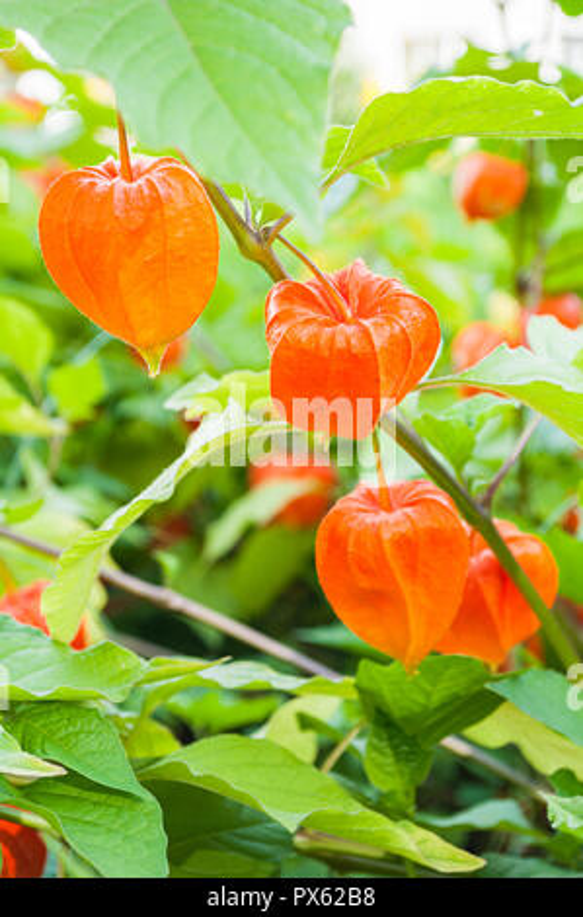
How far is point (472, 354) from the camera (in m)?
1.193
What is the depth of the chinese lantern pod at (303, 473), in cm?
140.6
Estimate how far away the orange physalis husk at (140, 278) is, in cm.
69.4
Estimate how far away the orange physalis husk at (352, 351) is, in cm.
70.4
